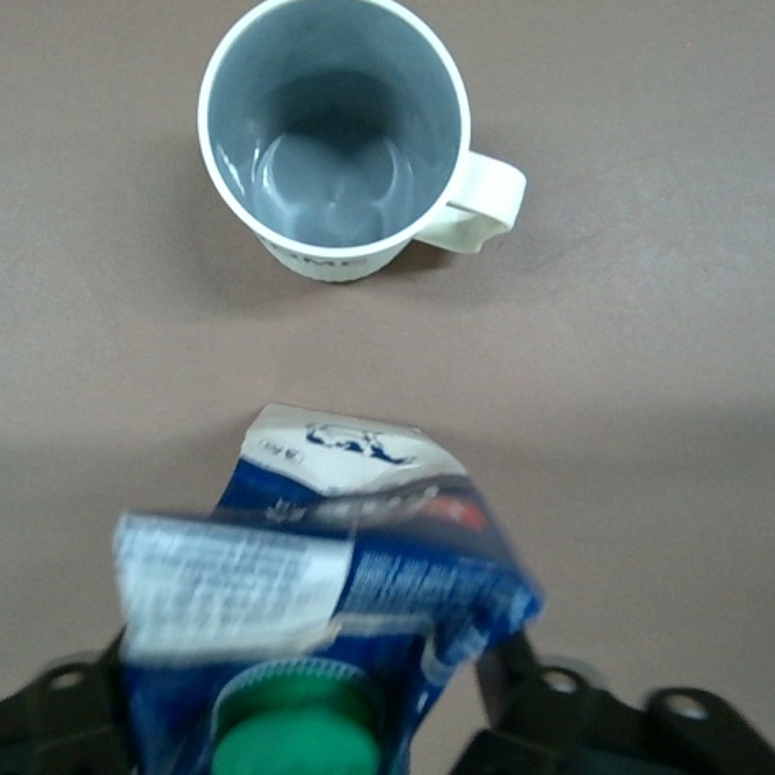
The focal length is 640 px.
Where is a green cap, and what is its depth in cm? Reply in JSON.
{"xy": [297, 728], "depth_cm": 10.6}
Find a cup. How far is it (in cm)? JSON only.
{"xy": [334, 119], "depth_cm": 26.9}
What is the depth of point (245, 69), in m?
0.21
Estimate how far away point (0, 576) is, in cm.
29.1
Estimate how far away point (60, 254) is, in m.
0.28
